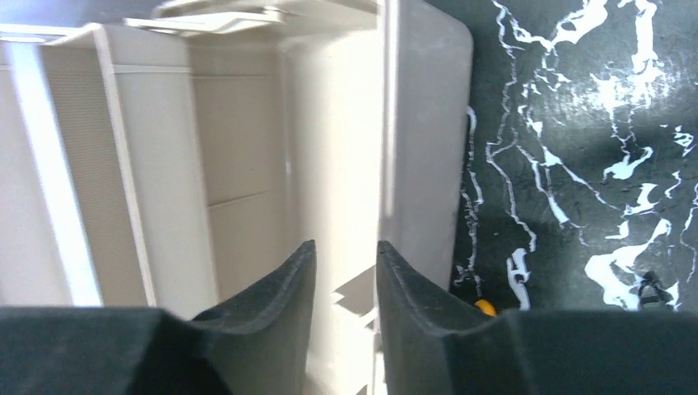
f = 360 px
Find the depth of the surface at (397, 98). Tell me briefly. The depth at the surface at (397, 98) is 15.4 cm.
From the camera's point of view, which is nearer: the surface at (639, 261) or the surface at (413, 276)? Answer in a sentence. In the depth comparison of the surface at (639, 261) and the surface at (413, 276), the closer one is the surface at (413, 276).
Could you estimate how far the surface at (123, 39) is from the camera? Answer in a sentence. The camera is separated from the surface at (123, 39) by 19.0 cm.
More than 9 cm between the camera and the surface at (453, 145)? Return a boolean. True
